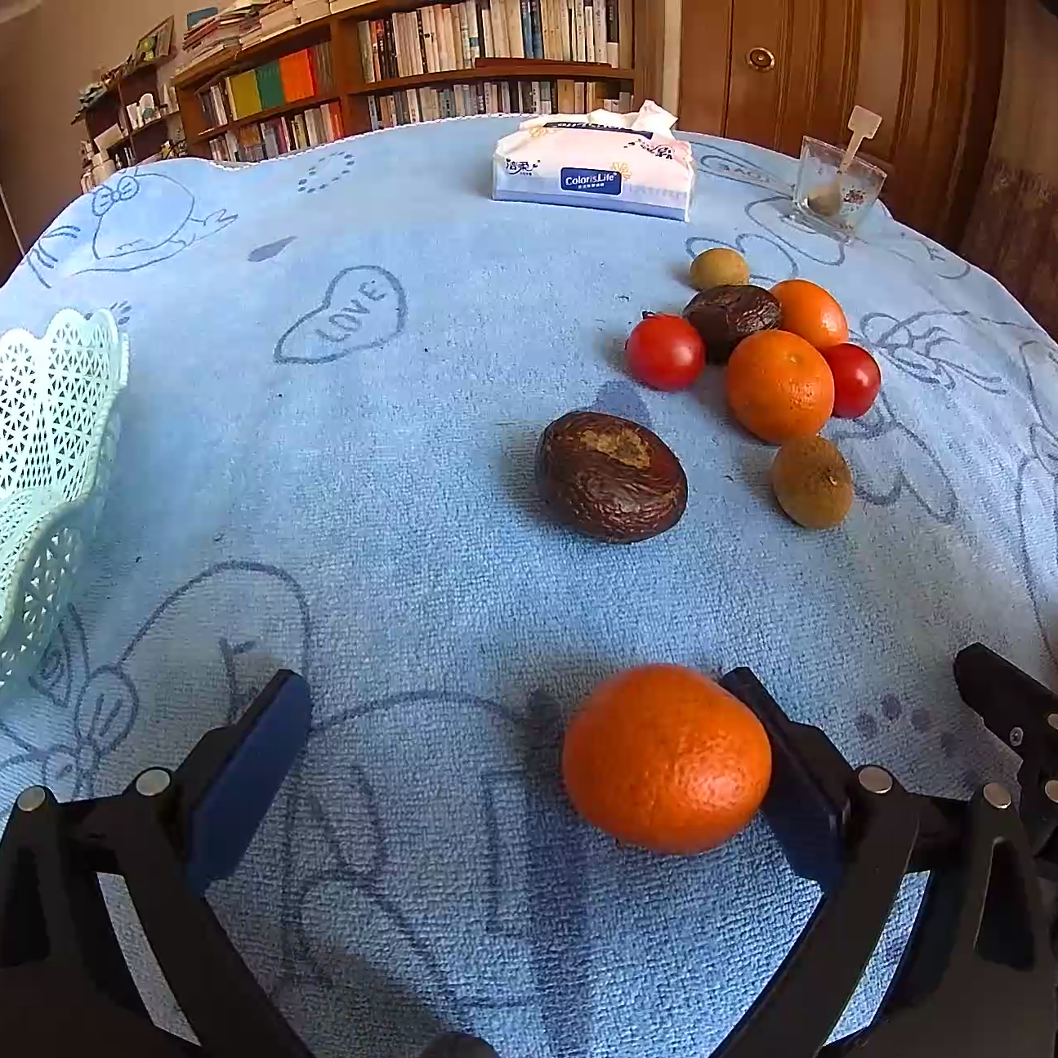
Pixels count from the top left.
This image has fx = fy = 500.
measured depth of the round orange mandarin	7cm
object width the dark brown wrinkled fruit at 613,487	4cm
farther item, the brown-green fruit at 813,483 vs the tissue pack	the tissue pack
